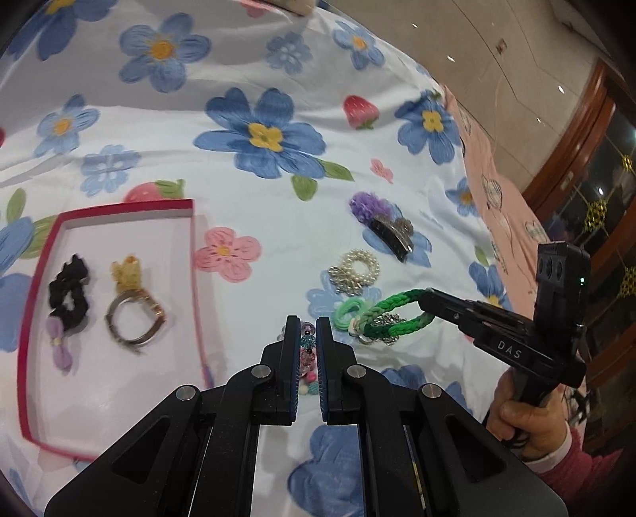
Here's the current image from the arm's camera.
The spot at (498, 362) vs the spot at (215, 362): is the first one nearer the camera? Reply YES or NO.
NO.
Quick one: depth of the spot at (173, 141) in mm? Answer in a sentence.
Looking through the camera, the spot at (173, 141) is about 342 millimeters away.
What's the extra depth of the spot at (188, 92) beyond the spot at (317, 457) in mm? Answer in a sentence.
The distance from the camera to the spot at (188, 92) minus the distance to the spot at (317, 457) comes out to 183 millimeters.
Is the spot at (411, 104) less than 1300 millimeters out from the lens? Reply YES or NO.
YES.
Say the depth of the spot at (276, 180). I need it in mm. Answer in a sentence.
The estimated depth of the spot at (276, 180) from the camera is 387 millimeters.
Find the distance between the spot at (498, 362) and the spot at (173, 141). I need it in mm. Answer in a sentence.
The vector from the spot at (498, 362) to the spot at (173, 141) has a length of 703 millimeters.
